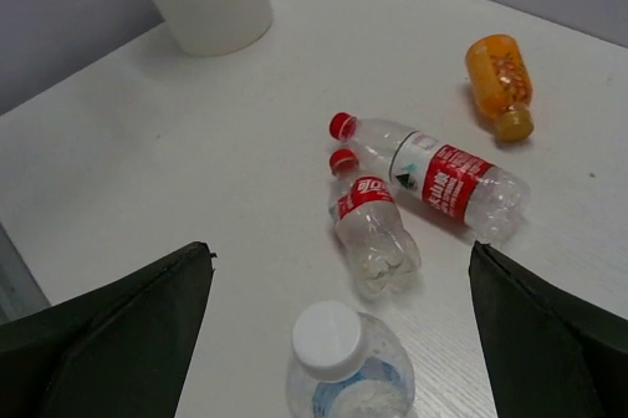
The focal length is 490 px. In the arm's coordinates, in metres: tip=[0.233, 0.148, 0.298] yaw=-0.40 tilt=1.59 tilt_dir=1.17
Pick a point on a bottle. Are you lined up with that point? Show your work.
Bottle: at (355, 397)
Where the gripper would land if lowered straight down: (370, 354)
Offset right in the image ≈ -0.012 m
Offset up in the image ≈ -0.006 m
Image right, in the arm's axes = (cos(yaw), sin(yaw)) = (cos(-0.40), sin(-0.40)) = (0.921, -0.389)
Image up, in the arm's axes = (-sin(yaw), cos(yaw)) = (0.389, 0.921)
Move = offset right × image right + offset up × image up = -0.012 × (0.921, -0.389) + (-0.006) × (0.389, 0.921) = (-0.013, -0.001) m
Target = tip + move = (0.233, 0.148) + (-0.013, -0.001) = (0.220, 0.147) m
Length of the move = √((-0.013)² + (-0.001)²) = 0.013 m
Lined up (within 0.02 m)? 0.013 < 0.02, so yes
